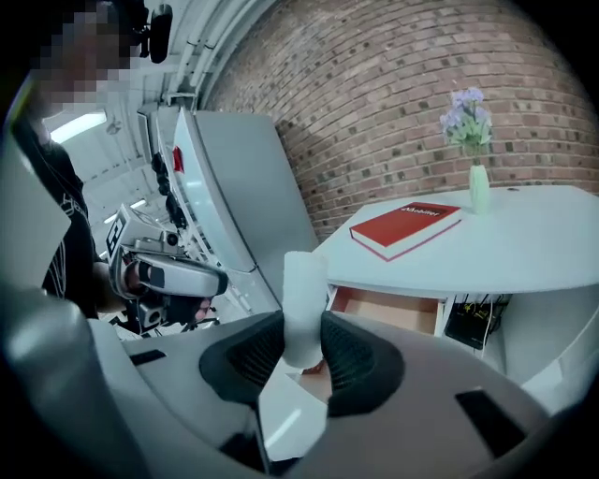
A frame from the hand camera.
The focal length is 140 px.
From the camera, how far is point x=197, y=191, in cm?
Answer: 59.8 cm or so.
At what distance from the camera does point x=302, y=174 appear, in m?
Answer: Around 0.937 m.
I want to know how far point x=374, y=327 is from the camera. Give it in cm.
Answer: Approximately 7.3 cm.
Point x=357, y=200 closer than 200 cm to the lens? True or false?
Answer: True.
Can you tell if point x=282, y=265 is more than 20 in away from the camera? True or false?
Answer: True.
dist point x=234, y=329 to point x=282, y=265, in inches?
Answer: They're about 28.3 in apart.
